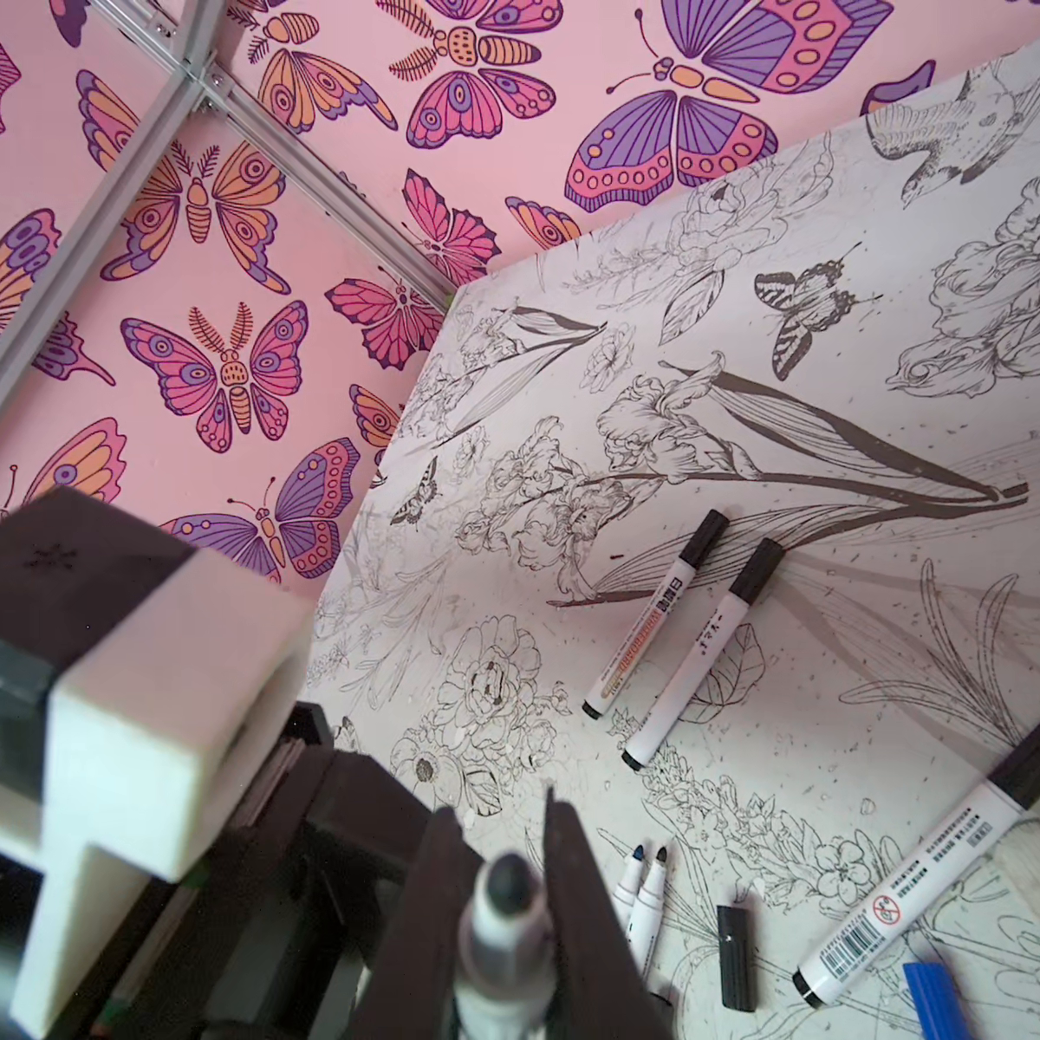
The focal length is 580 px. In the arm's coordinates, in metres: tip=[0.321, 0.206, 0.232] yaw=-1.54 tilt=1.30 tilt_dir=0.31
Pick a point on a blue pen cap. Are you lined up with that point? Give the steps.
Blue pen cap: pixel (927, 977)
Spot straight below the gripper: (504, 843)
Gap right in the picture ≈ 0.001 m
Gap up in the picture ≈ -0.003 m
Picture right, in the arm's axes = (cos(yaw), sin(yaw)) = (cos(-1.54), sin(-1.54)) = (0.031, -1.000)
Picture up, in the arm's axes = (-sin(yaw), cos(yaw)) = (1.000, 0.031)
Move = gap right × picture right + gap up × picture up = 0.001 × (0.031, -1.000) + (-0.003) × (1.000, 0.031) = (-0.003, -0.001) m
Target = tip + move = (0.321, 0.206) + (-0.003, -0.001) = (0.318, 0.205) m
Distance to move = √((-0.003)² + (-0.001)²) = 0.003 m
Lined up (within 0.02 m)? 0.003 < 0.02, so yes
